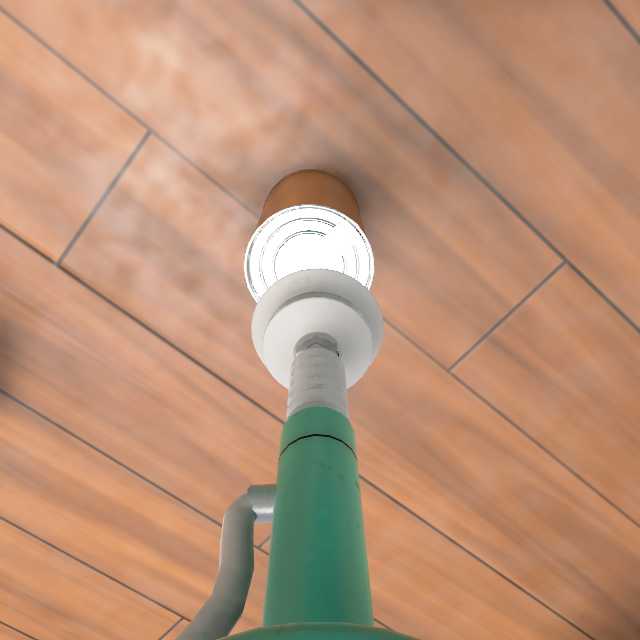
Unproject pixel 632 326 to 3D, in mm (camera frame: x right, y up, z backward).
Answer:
(236, -5, -424)

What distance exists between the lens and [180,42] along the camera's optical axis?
0.34 meters

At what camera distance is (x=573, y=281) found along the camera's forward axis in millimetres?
409

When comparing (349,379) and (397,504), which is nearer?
(349,379)

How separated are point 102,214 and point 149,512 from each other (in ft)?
0.87

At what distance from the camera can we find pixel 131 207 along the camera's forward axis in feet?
1.26

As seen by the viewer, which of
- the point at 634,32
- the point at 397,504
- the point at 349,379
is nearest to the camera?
the point at 349,379

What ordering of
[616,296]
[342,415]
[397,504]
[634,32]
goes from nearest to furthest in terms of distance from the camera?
[342,415] → [634,32] → [616,296] → [397,504]

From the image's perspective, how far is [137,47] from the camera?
1.134ft

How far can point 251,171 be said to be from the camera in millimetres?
376

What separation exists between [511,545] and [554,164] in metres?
0.34

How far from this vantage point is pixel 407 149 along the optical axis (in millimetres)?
371

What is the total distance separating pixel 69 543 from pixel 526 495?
0.41m

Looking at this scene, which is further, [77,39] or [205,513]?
[205,513]

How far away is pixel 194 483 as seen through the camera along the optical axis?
0.48 meters

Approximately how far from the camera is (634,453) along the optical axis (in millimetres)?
472

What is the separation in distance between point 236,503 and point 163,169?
1.016 feet

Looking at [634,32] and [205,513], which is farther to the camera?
[205,513]

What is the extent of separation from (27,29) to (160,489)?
0.36 meters

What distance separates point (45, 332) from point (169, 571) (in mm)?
256

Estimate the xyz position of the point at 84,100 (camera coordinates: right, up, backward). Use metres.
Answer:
(-0.150, 0.140, -0.358)

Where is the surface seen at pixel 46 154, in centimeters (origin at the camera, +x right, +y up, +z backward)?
(-18.1, 11.0, -37.1)

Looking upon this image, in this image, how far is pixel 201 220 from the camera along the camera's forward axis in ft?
1.28
